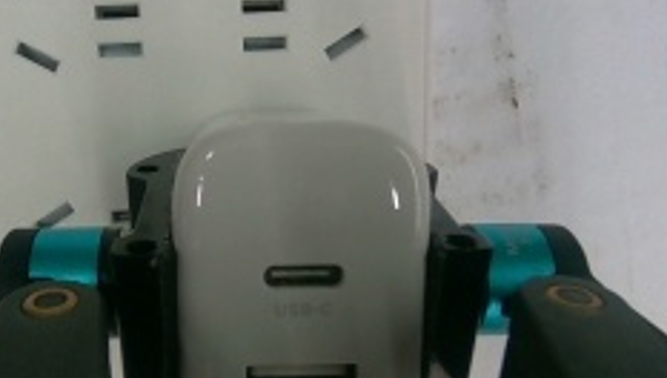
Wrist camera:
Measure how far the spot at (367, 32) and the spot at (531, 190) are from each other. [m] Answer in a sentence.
distance from the spot at (367, 32) to the spot at (531, 190) is roughly 0.066 m
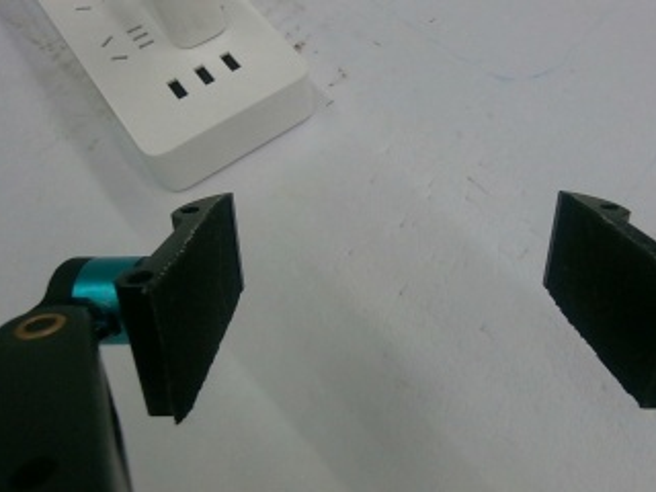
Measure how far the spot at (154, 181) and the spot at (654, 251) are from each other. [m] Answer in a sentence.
distance from the spot at (154, 181) to the spot at (654, 251) is roughly 0.207 m
